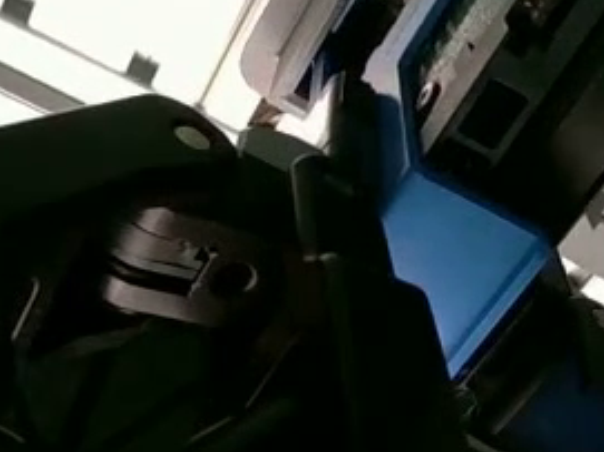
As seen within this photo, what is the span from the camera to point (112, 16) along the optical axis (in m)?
0.263

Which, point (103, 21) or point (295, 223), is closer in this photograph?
point (295, 223)

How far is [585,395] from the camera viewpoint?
4.13 inches

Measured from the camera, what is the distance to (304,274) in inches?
3.99

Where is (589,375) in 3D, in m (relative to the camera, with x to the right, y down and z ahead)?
(0.035, 0.018, 0.106)

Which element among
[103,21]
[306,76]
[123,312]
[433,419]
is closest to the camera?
[433,419]

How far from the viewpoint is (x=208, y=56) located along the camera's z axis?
0.268 m

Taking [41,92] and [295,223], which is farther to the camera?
[41,92]

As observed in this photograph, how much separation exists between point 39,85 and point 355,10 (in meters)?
0.114

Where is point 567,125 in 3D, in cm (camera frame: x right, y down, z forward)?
(3.3, -1.2, 10.7)

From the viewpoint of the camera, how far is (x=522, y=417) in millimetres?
116

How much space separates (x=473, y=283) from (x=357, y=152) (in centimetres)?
2.5

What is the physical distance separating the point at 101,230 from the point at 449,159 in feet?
0.149

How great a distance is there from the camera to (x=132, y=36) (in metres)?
0.266

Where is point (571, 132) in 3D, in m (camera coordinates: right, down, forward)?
(0.033, -0.011, 0.107)

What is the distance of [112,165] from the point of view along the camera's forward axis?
10.0 centimetres

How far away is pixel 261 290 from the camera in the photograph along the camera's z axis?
11.3 centimetres

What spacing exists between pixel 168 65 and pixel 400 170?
16.6 centimetres

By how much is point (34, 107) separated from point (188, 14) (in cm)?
5.8

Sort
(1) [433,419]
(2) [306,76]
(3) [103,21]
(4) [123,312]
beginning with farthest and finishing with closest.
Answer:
(3) [103,21] > (2) [306,76] > (4) [123,312] > (1) [433,419]

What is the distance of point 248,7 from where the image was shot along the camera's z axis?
0.852 feet

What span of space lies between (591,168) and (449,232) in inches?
0.83
